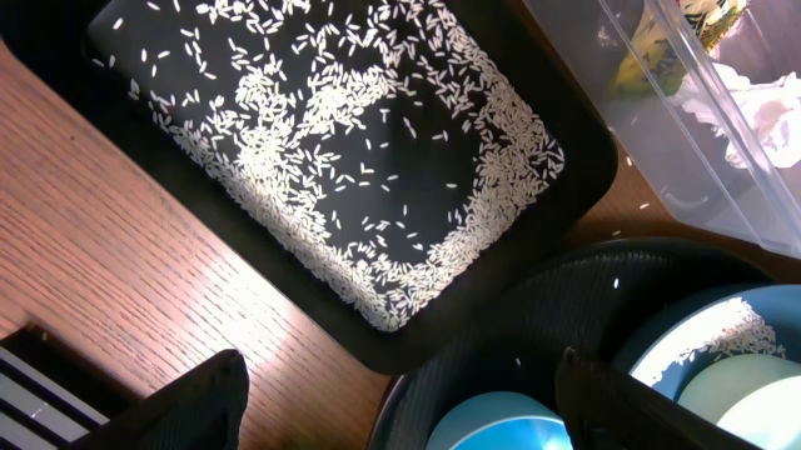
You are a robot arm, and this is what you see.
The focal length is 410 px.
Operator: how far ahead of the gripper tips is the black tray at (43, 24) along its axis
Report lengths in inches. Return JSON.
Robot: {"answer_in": 5.9}
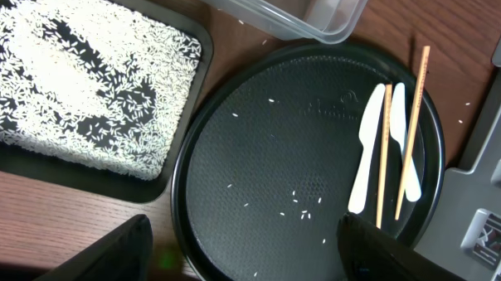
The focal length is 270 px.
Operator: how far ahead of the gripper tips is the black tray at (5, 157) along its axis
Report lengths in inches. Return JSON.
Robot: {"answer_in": 5.8}
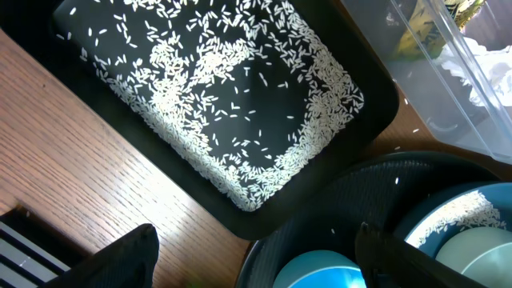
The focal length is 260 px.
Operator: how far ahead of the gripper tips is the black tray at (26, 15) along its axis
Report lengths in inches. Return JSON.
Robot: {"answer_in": 5.8}
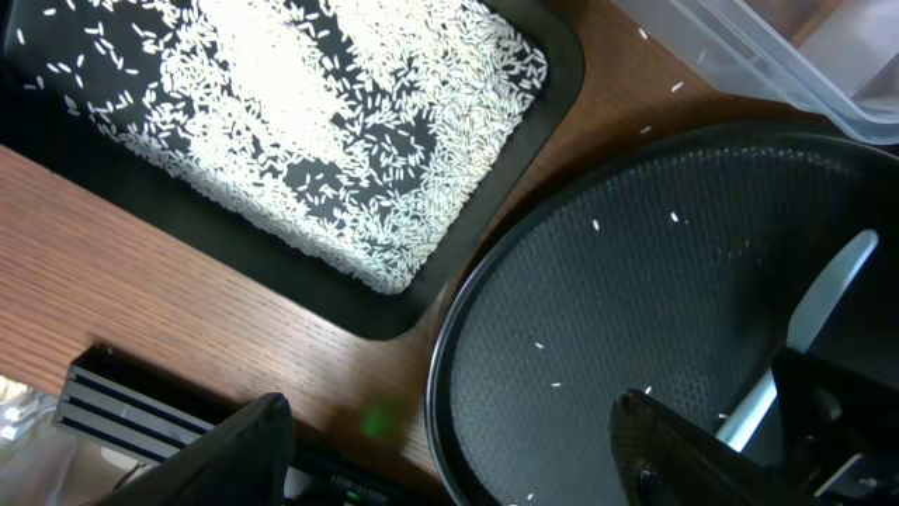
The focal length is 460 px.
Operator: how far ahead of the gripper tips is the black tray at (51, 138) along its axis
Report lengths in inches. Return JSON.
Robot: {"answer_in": 6.7}
